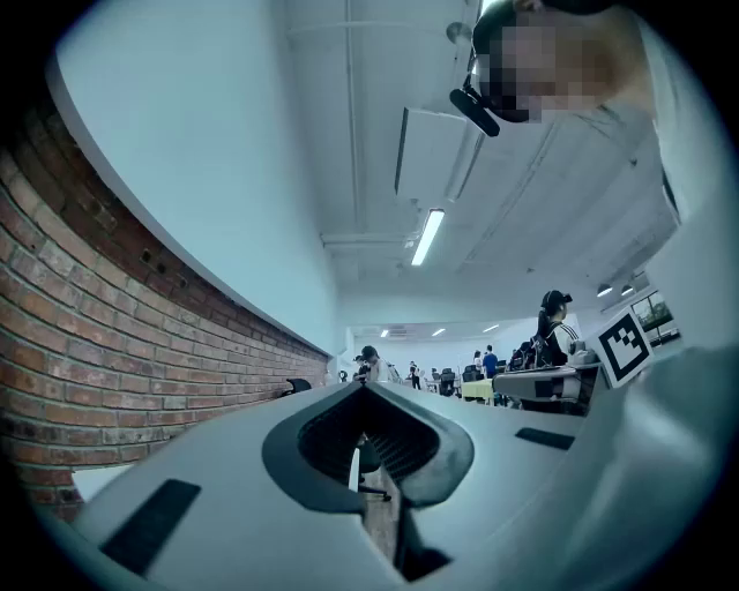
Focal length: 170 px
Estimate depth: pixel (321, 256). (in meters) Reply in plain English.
The depth is 2.34 meters.
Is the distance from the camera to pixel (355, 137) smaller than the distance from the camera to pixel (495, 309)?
Yes
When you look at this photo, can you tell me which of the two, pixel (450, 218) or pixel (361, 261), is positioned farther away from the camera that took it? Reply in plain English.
Pixel (361, 261) is the farther one.
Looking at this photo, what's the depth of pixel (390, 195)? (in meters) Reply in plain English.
It's 2.27 meters away.
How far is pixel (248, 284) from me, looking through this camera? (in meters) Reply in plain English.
Around 0.80 meters.
